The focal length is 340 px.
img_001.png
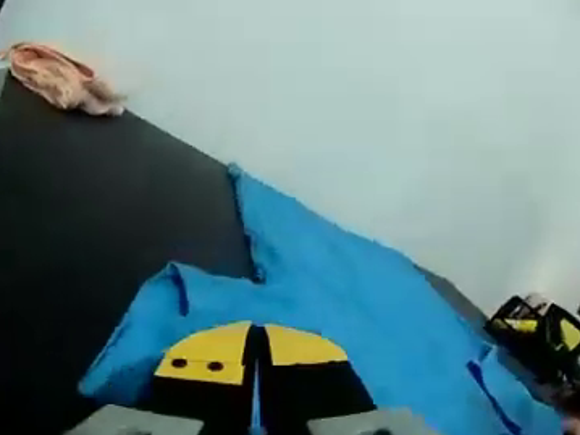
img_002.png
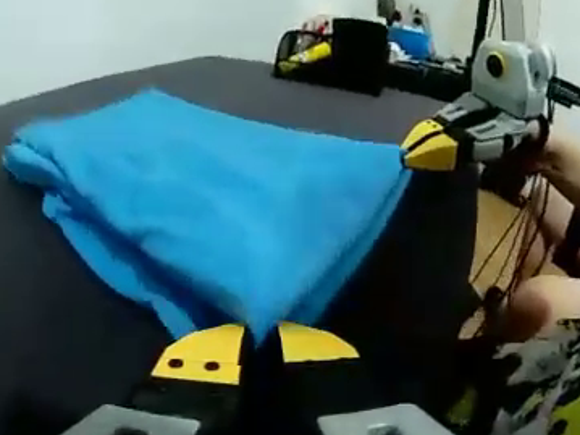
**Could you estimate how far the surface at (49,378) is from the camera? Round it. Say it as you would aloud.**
Eleven centimetres

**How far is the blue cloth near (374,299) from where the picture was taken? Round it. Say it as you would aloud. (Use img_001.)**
Forty-one centimetres

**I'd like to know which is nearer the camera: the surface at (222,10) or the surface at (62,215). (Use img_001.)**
The surface at (62,215)

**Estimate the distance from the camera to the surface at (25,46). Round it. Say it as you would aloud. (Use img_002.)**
Forty-one centimetres

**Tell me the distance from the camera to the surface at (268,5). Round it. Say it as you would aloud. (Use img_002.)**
Ninety-seven centimetres

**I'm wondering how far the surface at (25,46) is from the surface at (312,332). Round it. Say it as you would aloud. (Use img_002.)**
Sixty-five centimetres

